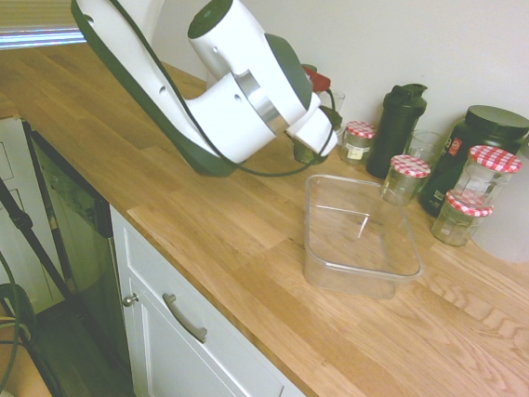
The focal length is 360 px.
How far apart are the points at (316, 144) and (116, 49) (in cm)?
31.2
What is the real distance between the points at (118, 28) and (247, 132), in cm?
17.0
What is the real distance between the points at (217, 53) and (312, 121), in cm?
16.9
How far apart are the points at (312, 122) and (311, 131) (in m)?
0.013
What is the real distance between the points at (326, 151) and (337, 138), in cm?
2.4
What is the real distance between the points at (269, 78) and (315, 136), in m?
0.159
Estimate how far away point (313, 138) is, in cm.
52.0
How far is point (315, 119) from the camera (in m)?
0.511
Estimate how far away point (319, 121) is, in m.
0.511
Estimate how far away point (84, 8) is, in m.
0.289
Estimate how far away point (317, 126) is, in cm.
51.3
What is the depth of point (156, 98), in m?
0.362
